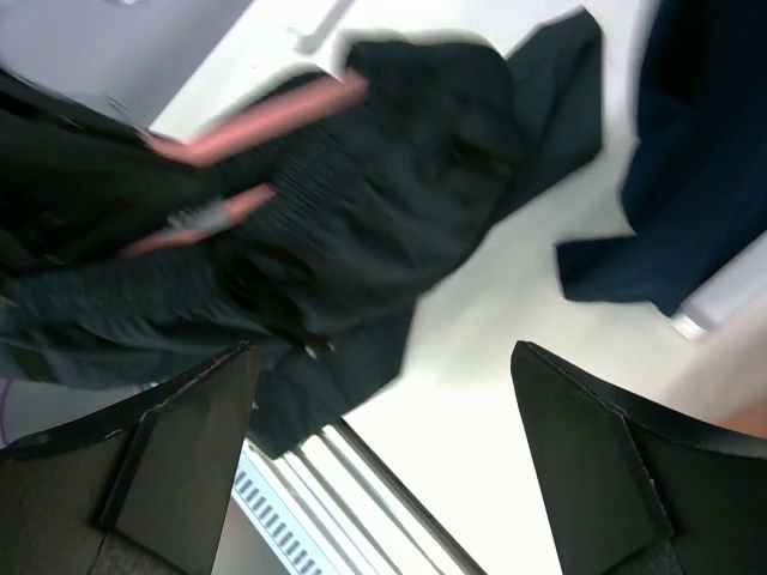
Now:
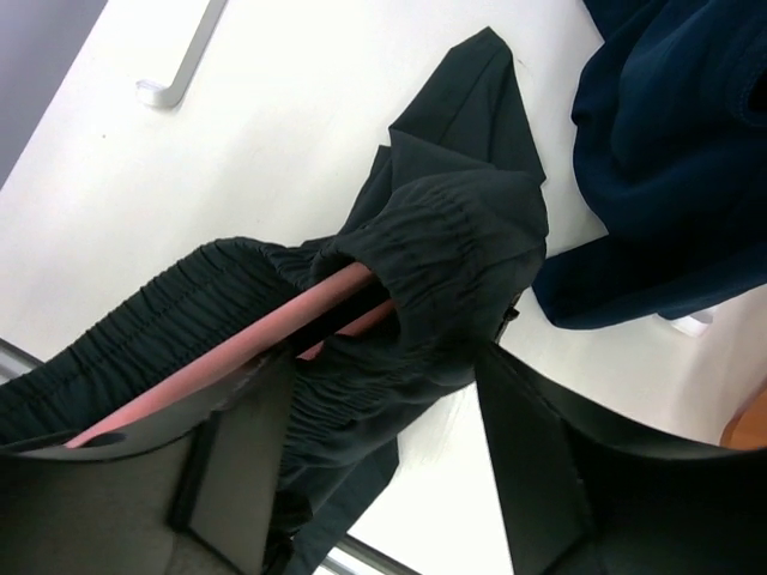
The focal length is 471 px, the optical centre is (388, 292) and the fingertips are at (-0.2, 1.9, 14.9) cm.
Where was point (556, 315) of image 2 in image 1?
[569, 291]
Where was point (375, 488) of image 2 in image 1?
[374, 384]
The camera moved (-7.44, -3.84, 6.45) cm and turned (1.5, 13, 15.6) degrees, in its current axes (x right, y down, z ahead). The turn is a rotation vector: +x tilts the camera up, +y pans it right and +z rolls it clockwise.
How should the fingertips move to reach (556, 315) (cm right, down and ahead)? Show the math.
In image 1: (569, 291)
Lens distortion: small
Without the rotation = (569, 291) rotated by (-1.5, -13, -15.6) degrees = (451, 271)
Shift in x = 451 − 556 = -105 px
Pixels from centre = 451 − 388 = 63 px
Depth = (focal length × move right − pixels from centre × move ahead) / shift = (471 × (-7.44) − 63 × 6.45) / (-105) = (-3504.24 − 406.35) / (-105) = -3910.59 / (-105) = 37.2 cm
Right of the camera = (x − centre x) × depth / focal length = (556 − 388) × 37.2 / 471 = 13.3 cm
Down from the camera = (y − centre y) × depth / focal length = (315 − 292) × 37.2 / 471 = 1.8 cm
From the fingertips = (right, down, depth) − fingertips = (13.3, 1.8, 37.2) − (-0.2, 1.9, 14.9) = (13.5, -0.1, 22.3) cm
Is that point where the fingertips would close? no
